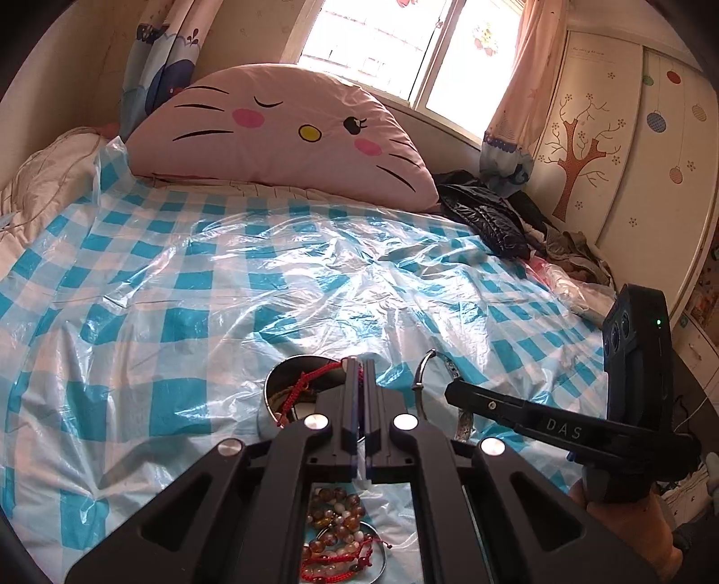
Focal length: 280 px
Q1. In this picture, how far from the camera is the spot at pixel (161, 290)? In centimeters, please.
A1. 29.7 centimeters

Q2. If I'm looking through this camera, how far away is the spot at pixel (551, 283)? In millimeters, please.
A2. 815 millimeters

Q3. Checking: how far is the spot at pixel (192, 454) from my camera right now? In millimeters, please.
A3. 161 millimeters

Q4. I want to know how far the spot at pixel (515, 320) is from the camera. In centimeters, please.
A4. 52.3 centimeters

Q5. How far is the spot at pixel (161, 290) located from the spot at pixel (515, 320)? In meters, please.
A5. 0.637 meters

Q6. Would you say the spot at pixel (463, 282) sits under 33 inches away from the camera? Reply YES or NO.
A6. YES

